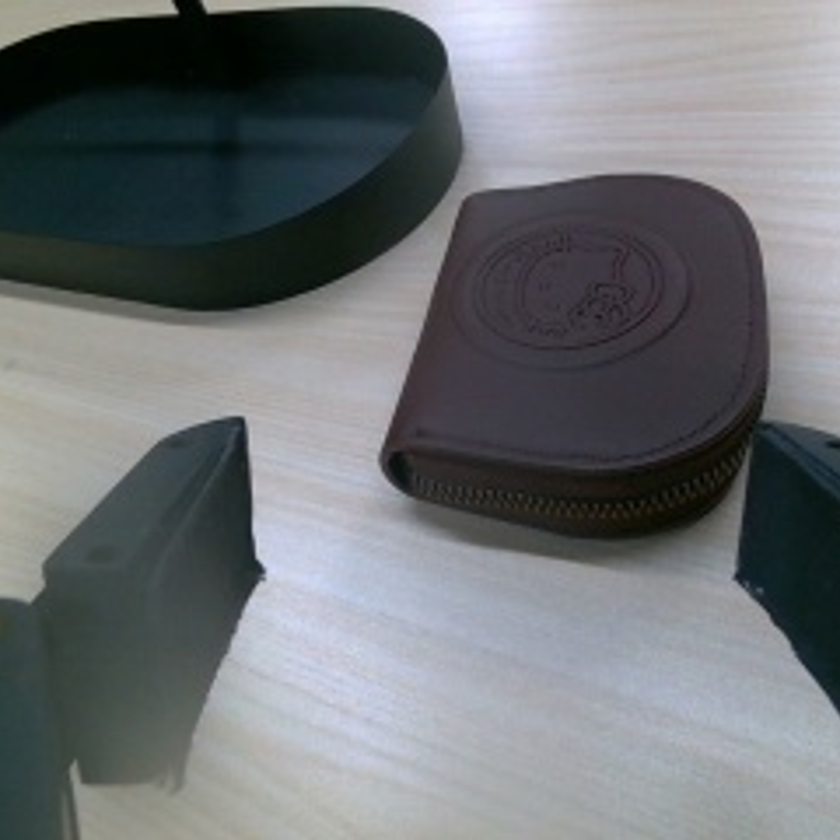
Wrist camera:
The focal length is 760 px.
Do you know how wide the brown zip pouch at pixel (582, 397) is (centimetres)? 8.5
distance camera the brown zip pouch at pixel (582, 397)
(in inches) 6.7
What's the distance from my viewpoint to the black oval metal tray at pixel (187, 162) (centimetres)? 33.2
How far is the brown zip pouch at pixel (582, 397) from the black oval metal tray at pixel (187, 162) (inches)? 9.4
